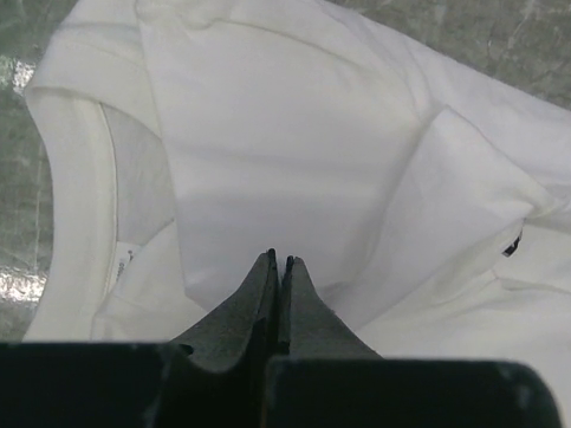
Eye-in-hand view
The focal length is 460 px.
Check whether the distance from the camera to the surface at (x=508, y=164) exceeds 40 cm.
no
